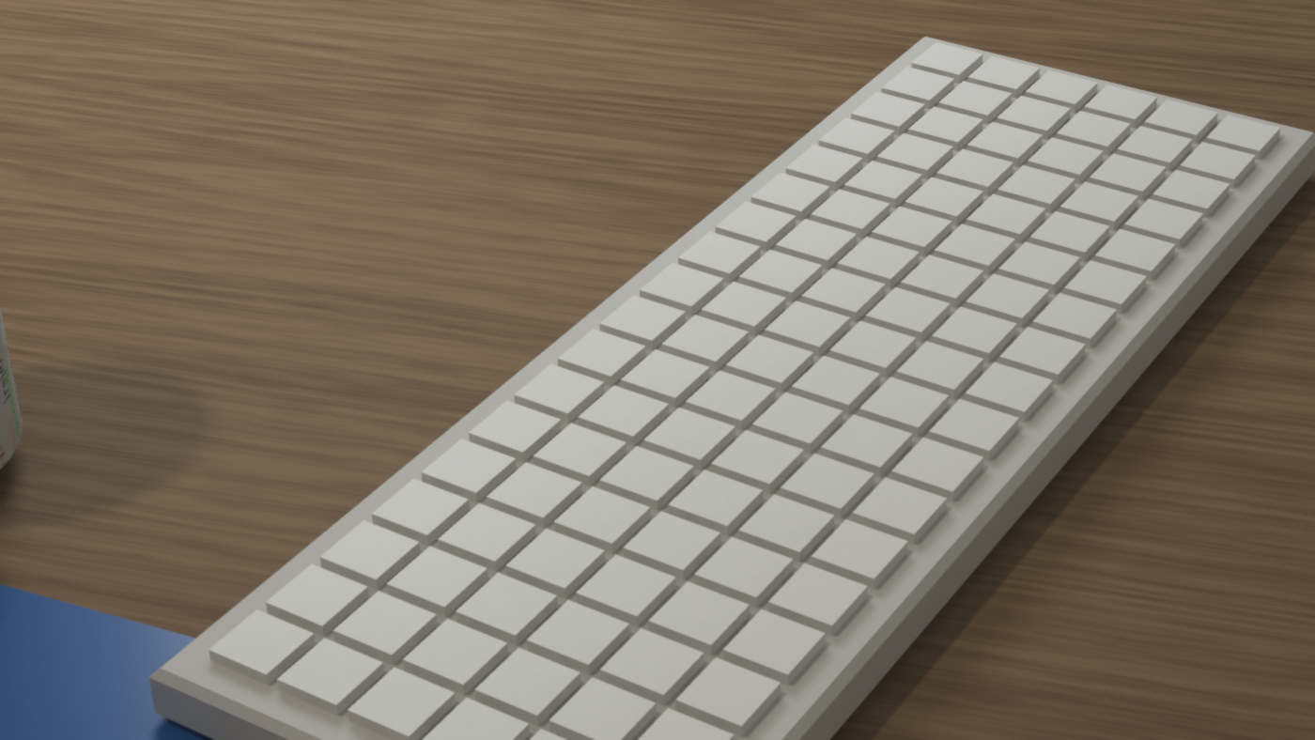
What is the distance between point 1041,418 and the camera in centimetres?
62.2

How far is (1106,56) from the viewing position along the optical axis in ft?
2.68

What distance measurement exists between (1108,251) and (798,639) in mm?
183

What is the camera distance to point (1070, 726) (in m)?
0.55

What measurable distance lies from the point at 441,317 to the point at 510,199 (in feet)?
0.22

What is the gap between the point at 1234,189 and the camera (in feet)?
2.34

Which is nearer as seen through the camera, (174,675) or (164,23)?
(174,675)

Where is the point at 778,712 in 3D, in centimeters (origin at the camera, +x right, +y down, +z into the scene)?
(2.5, 7.2, 53.4)

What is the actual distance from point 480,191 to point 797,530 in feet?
0.70

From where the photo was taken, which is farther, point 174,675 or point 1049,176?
point 1049,176

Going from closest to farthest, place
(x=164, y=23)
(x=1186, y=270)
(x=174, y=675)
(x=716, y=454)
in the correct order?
1. (x=174, y=675)
2. (x=716, y=454)
3. (x=1186, y=270)
4. (x=164, y=23)

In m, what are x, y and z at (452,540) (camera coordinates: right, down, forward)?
(-0.047, 0.039, 0.581)

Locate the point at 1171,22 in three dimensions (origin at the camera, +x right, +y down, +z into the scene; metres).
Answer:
(0.169, -0.114, 0.838)

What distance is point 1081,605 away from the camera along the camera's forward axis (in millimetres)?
587

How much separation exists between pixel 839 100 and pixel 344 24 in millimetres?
172

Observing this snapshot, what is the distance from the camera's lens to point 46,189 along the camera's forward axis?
2.499 feet

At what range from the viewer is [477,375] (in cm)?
67.3

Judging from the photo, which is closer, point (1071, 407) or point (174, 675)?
point (174, 675)

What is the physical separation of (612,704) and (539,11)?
0.38 m

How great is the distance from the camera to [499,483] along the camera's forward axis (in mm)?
604

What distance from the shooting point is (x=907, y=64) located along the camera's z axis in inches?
30.77

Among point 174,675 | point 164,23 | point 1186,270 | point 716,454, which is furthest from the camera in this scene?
point 164,23

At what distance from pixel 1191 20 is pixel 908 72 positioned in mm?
123
